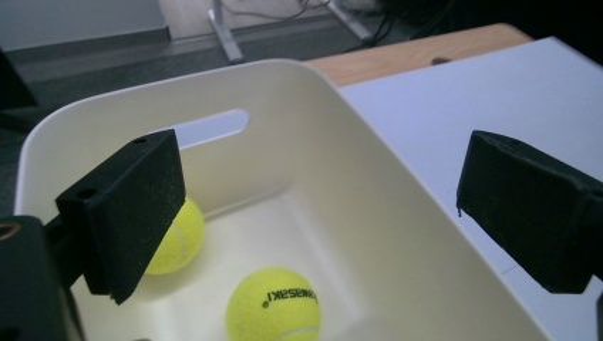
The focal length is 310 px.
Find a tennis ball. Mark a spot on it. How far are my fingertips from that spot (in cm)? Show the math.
Where the fingertips would meet: at (314, 156), depth ≈ 10.8 cm
Tennis ball: at (178, 247), depth ≈ 24.5 cm
Forward = object depth − fingertip depth = 24.5 − 10.8 = 13.7 cm
Right of the fingertips ≈ -10.2 cm
Down from the fingertips ≈ 6.6 cm
Straight-line distance = √(forward² + right² + down²) = √(13.7² + (-10.2)² + 6.6²) = 18.3 cm
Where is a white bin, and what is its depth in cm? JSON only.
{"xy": [317, 206], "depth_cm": 28.9}
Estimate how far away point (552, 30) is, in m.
1.180
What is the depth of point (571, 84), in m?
0.514
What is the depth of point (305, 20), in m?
1.884
